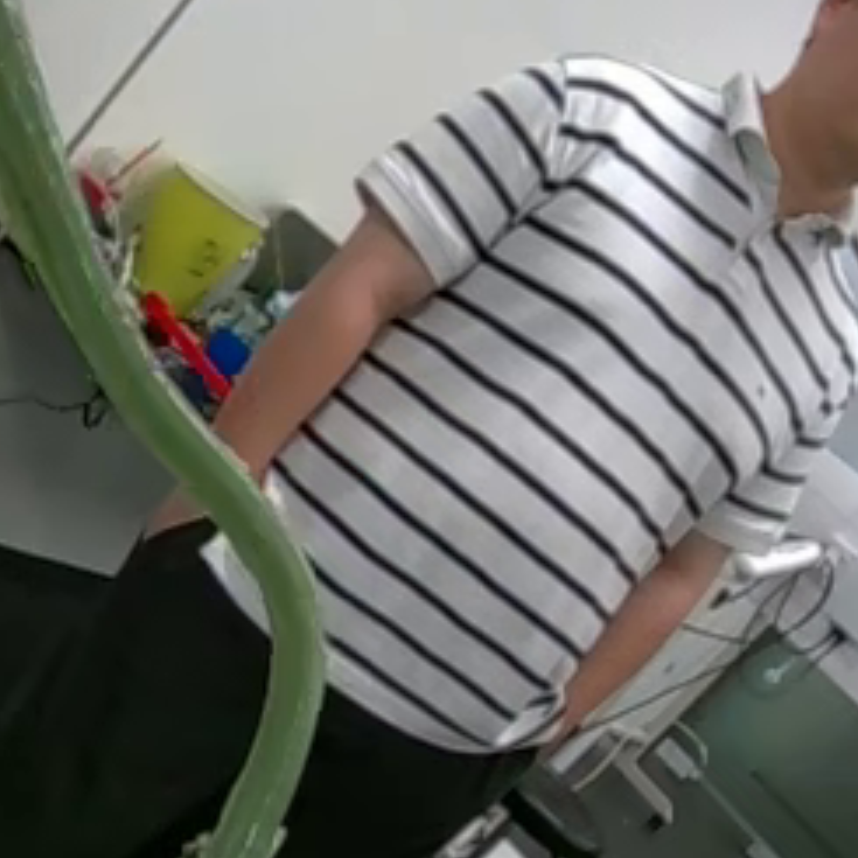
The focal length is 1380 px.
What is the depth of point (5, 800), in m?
1.29
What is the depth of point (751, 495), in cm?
127.2
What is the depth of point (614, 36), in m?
3.07
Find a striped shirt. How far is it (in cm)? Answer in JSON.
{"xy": [614, 320], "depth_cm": 113.4}
